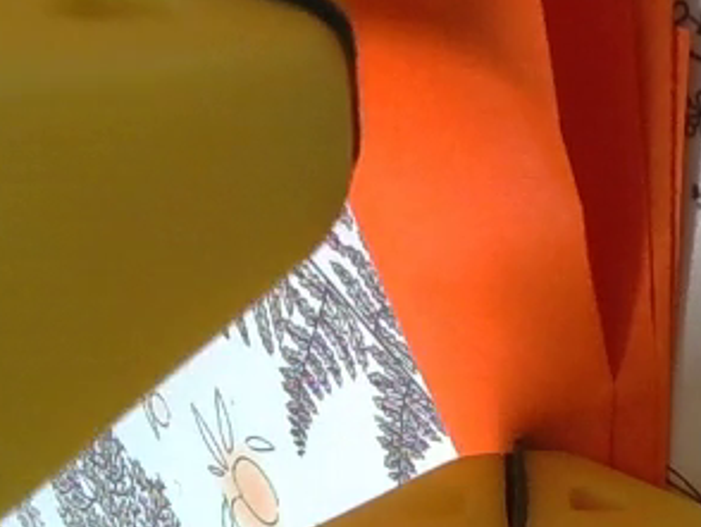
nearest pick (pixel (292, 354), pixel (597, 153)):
pixel (597, 153)
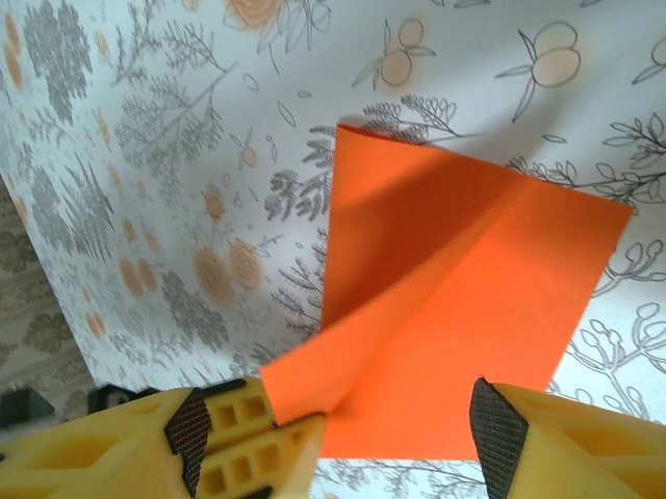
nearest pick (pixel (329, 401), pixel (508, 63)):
pixel (508, 63)
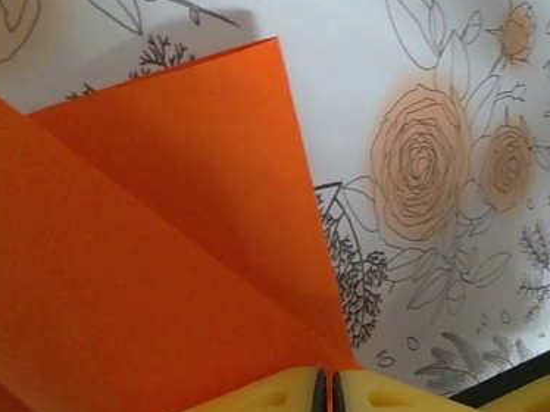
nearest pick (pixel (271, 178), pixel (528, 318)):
pixel (271, 178)
